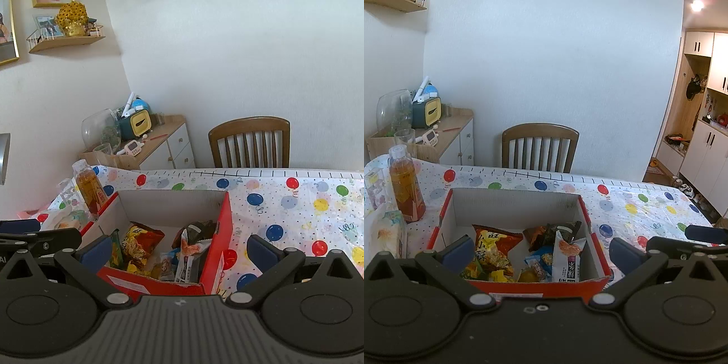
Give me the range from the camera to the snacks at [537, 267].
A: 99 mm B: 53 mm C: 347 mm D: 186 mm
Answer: C: 347 mm
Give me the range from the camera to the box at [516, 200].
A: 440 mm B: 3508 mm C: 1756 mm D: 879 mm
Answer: A: 440 mm
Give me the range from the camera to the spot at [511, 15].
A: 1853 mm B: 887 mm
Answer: B: 887 mm
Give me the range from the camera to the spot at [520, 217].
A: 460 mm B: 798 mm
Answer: A: 460 mm
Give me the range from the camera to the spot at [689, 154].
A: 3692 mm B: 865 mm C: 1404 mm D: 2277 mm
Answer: D: 2277 mm
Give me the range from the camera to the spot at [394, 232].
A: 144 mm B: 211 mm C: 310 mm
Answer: C: 310 mm
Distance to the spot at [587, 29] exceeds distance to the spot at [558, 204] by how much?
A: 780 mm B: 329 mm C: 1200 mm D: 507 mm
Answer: D: 507 mm
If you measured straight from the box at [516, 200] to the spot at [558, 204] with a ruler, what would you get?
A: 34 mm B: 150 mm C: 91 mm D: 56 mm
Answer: C: 91 mm
